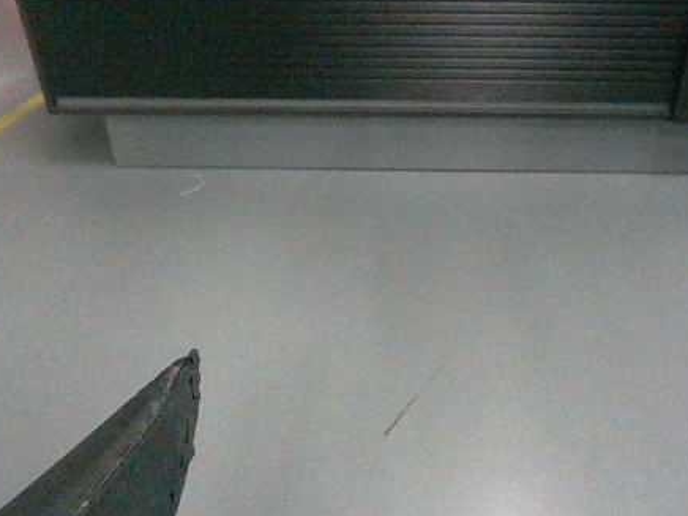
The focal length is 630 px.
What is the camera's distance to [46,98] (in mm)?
1405

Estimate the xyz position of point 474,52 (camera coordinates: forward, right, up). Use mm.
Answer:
(1249, 263, 416)

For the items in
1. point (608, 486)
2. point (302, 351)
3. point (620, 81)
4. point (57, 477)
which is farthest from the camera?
point (620, 81)

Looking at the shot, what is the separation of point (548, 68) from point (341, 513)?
94.8 cm

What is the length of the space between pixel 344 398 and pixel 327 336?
5.56 inches

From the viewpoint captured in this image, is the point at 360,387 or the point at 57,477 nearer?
the point at 57,477

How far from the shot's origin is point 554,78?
125.6 centimetres

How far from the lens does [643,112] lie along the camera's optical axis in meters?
1.274

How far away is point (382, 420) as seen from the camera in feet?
2.753

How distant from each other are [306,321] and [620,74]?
810 millimetres

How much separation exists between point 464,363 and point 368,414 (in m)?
0.169

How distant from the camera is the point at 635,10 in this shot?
1.163 m

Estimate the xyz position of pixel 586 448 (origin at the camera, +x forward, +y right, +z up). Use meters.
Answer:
(0.774, 0.300, -0.237)

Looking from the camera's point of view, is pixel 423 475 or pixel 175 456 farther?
pixel 423 475

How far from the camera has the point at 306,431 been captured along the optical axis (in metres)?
0.832

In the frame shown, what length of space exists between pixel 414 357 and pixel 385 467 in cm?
20.3

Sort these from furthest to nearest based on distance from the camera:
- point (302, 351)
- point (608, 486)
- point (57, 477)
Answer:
point (302, 351), point (608, 486), point (57, 477)

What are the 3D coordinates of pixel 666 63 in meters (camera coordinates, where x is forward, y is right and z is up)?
(1.205, 0.647, 0.390)

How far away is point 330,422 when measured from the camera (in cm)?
84.2

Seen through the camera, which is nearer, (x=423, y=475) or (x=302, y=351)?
(x=423, y=475)

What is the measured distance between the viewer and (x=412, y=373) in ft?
2.997

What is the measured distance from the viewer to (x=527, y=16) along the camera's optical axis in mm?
1196
